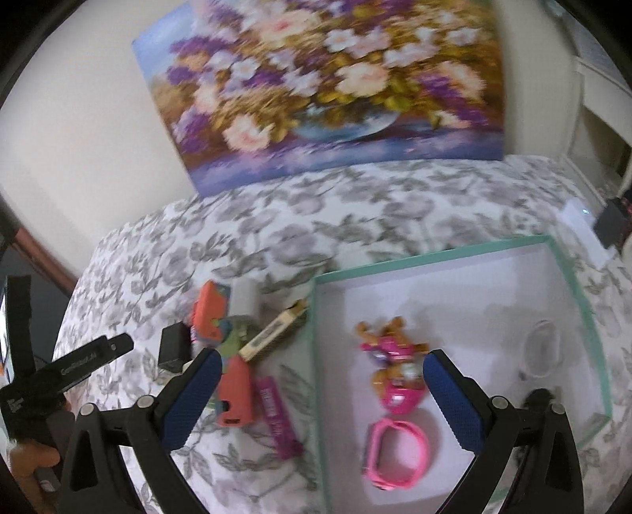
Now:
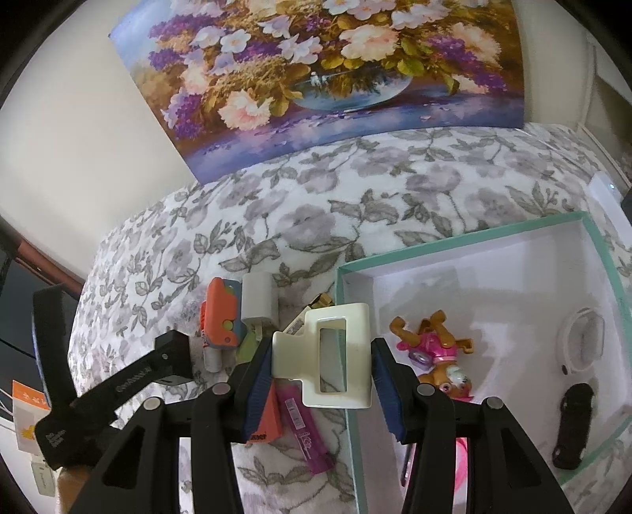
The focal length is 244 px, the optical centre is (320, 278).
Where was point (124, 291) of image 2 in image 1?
[120, 288]
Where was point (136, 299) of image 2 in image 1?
[131, 297]
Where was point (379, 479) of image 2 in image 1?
[342, 468]
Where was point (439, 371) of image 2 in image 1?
[394, 367]
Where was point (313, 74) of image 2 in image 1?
[311, 105]
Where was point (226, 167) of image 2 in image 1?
[225, 184]
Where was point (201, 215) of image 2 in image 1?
[199, 226]
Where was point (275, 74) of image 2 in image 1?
[277, 103]
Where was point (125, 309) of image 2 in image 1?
[119, 305]
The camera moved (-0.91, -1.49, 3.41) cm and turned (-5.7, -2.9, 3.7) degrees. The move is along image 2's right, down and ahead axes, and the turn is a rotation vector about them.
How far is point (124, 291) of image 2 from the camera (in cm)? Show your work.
Same point in image 1: (120, 288)
Lens distortion: too large to triangulate
Estimated depth ≈ 35.3 cm
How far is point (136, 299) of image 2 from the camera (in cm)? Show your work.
Same point in image 1: (131, 297)
Lens distortion: too large to triangulate
Estimated depth ≈ 32.6 cm
